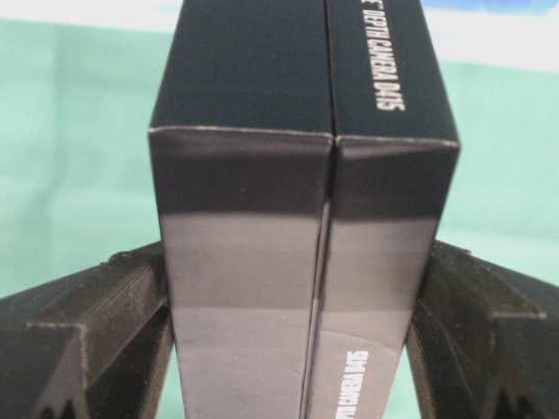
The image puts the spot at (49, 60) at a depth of 41.0 cm.
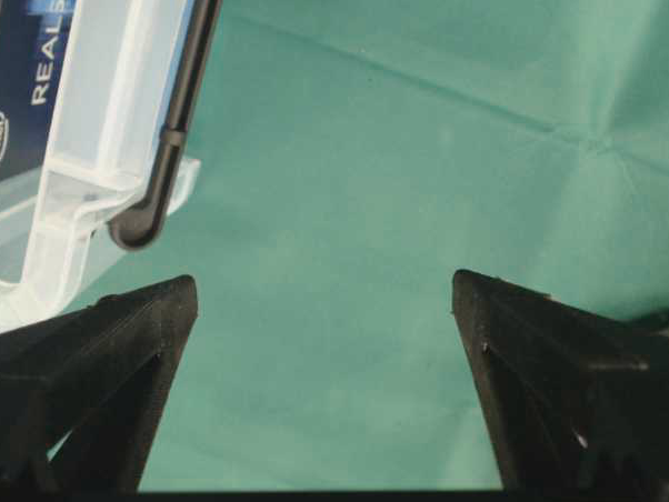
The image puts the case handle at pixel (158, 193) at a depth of 27.8 cm.
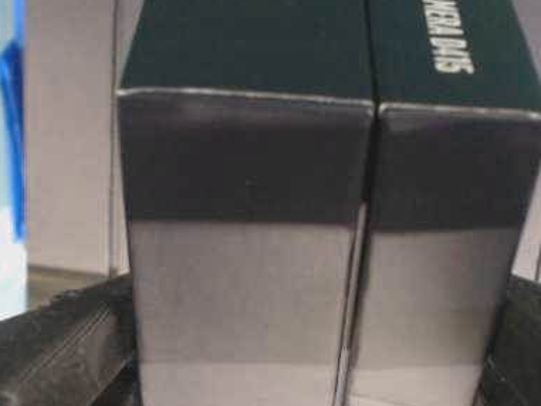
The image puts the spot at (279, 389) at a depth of 13.4 cm.
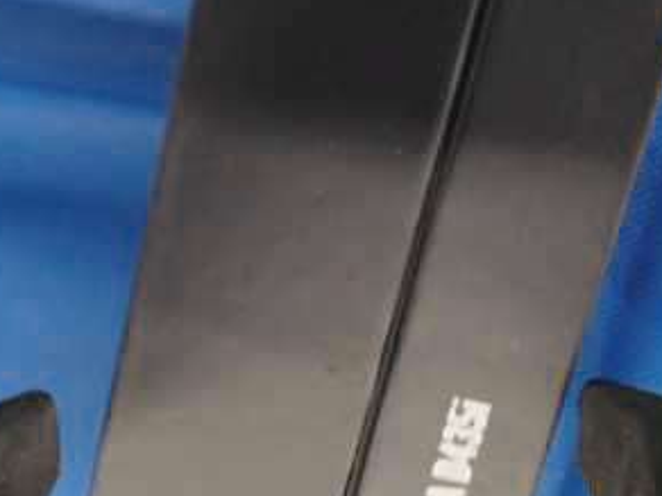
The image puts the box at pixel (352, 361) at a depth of 17.1 cm.
